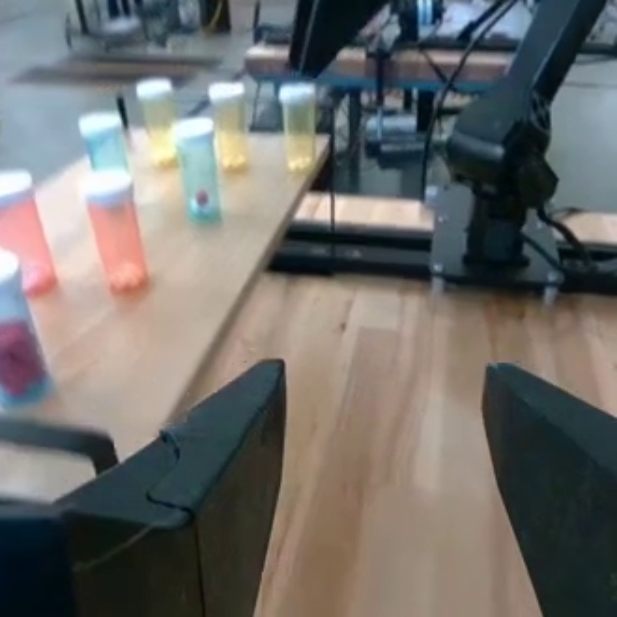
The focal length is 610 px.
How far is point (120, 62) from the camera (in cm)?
495.6
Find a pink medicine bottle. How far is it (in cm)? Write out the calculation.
Pixel: (2, 187)
Edge pixels: (0, 173), (32, 294)
Size in pixels = sqrt((32 - 0)^2 + (294 - 173)^2) = 125 px
Real size ≈ 6.5 cm
Depth = focal length * real size / size in pixels = 610 * 6.5 / 125 = 31.7 cm
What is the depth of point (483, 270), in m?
0.584
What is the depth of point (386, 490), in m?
0.391
